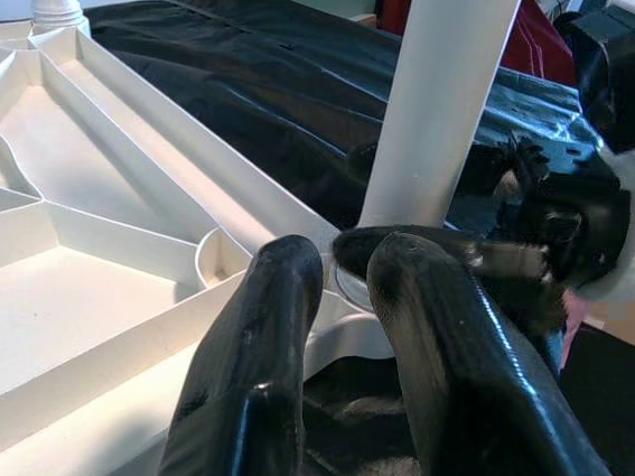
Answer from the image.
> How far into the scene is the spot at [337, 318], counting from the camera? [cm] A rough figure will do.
19
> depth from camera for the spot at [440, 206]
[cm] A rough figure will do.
19
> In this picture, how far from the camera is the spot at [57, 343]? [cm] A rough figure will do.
19
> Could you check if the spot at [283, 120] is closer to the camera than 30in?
Yes
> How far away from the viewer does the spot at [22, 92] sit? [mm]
367
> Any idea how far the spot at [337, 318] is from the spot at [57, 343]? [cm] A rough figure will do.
12
